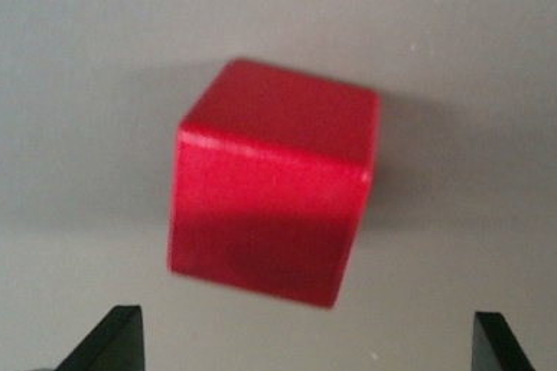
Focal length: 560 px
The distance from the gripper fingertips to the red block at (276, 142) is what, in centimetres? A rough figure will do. Estimated at 6cm.
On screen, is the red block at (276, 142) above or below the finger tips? In the picture, the red block at (276, 142) is above the finger tips.
